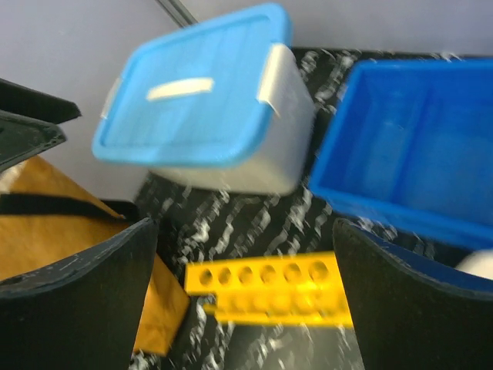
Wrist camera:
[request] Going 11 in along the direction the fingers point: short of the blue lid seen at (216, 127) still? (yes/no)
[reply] no
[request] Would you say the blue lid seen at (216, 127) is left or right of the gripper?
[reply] With the gripper as reference, the blue lid seen at (216, 127) sits to the left.
